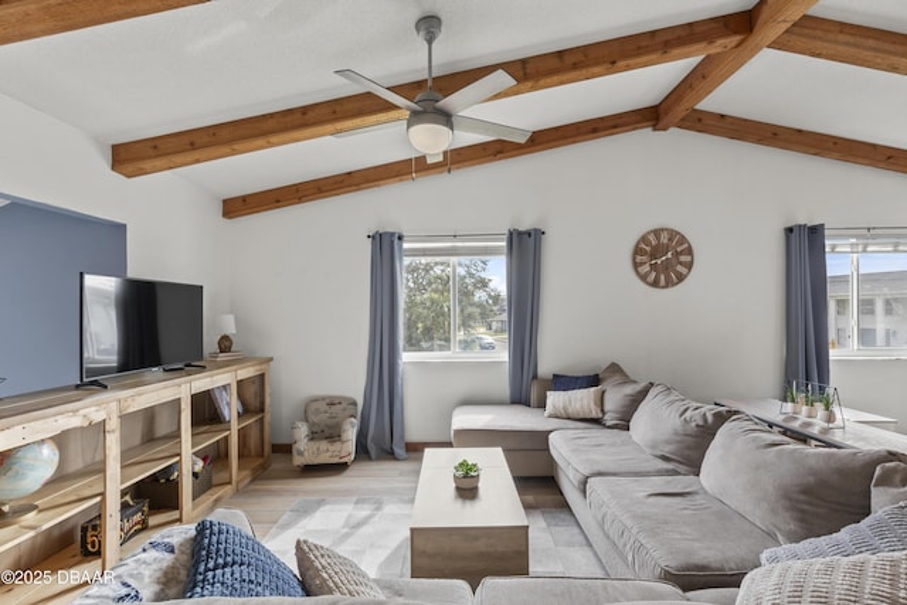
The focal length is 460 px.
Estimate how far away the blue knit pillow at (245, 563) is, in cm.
104.8
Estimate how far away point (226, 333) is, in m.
4.11
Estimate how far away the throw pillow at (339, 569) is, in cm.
121.2
